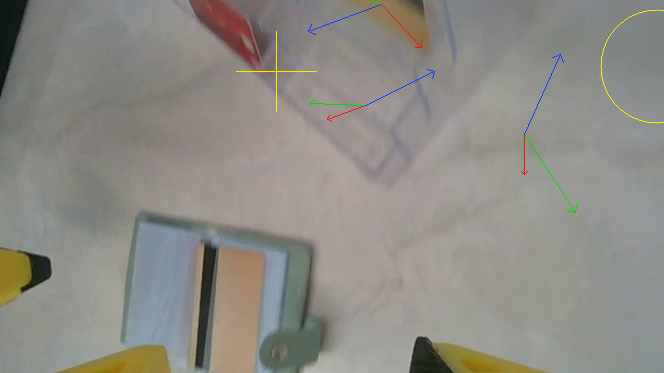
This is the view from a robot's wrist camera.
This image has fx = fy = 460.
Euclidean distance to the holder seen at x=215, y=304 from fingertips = 22.4 centimeters
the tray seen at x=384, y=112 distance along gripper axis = 18.9 centimeters
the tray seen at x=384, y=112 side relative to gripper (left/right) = right
